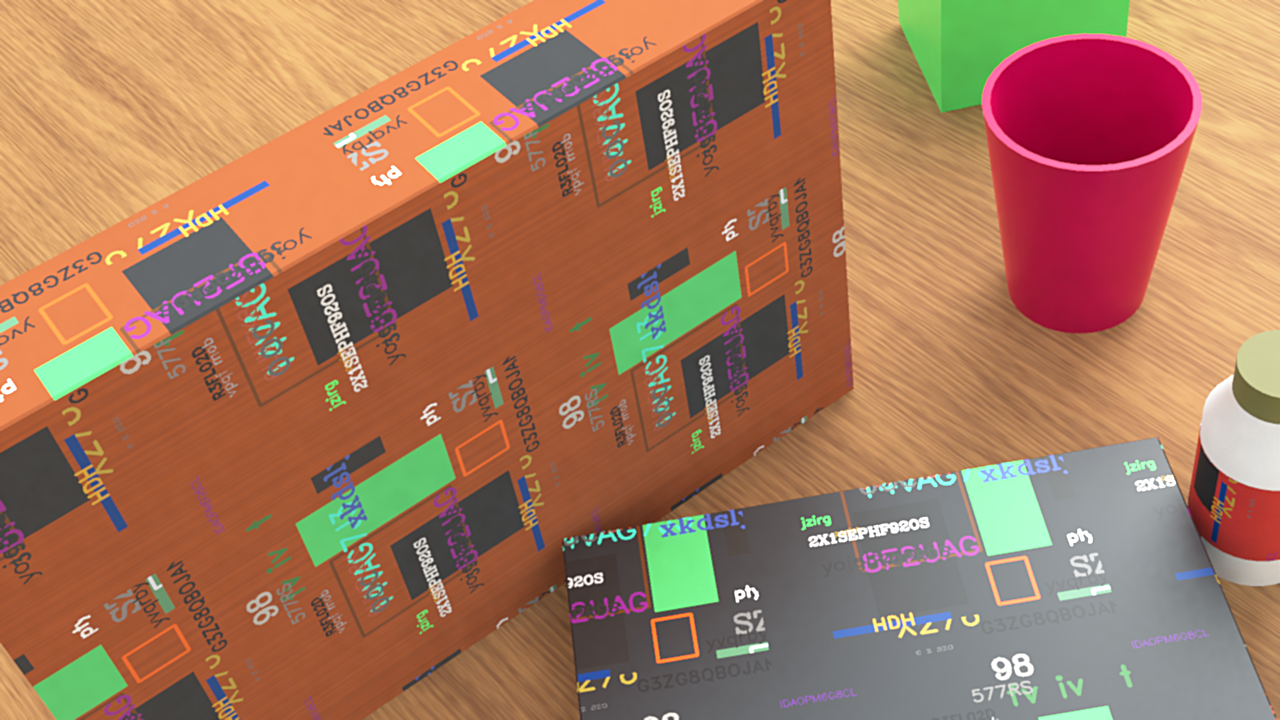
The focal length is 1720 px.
How far off is point (x=1002, y=59) from whoever took this picture?
[A] 1.38 m [B] 0.78 m [C] 2.43 m [D] 4.29 m
B
Give me the depth of the cup seen at (x=1086, y=212).
[A] 0.64 m [B] 0.42 m
A
Is point (x=241, y=642) further back in the scene than point (x=925, y=324)?
[A] Yes [B] No
B
Range to point (x=810, y=13)?
[A] 0.91 m [B] 0.55 m
B
Say which is nearer to the lens: point (x=1177, y=635) or point (x=7, y=666).
[A] point (x=7, y=666) [B] point (x=1177, y=635)
B
Distance from camera to point (x=95, y=37): does it exceed 1.4 m?
[A] Yes [B] No
B
